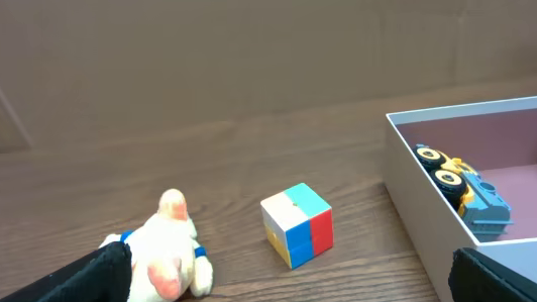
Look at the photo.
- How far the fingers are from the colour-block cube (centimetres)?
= 20
